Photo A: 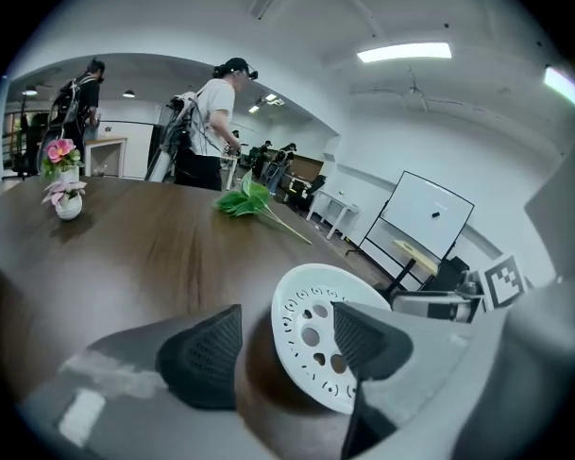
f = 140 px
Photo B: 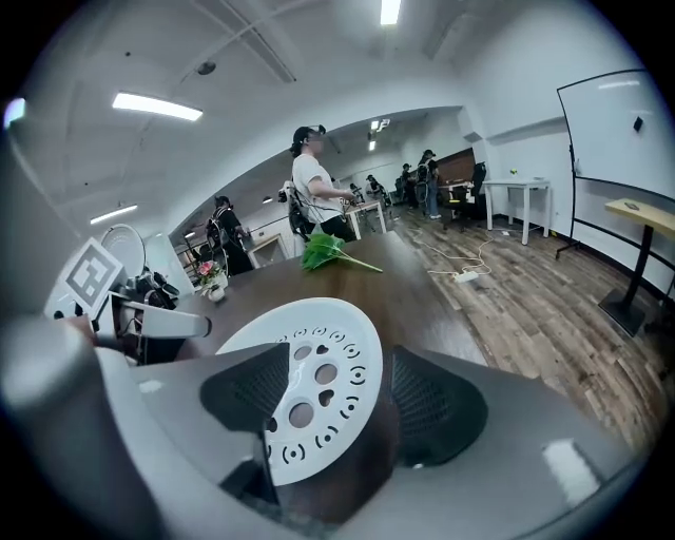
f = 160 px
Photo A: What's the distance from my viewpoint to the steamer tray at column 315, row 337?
~0.16 meters
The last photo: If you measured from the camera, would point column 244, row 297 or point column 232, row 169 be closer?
point column 244, row 297
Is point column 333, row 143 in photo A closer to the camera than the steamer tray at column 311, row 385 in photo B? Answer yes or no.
no
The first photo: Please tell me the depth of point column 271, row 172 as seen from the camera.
~3.99 meters
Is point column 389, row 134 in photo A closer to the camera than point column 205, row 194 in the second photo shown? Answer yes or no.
yes
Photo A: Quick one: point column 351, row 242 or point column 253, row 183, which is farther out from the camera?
point column 351, row 242
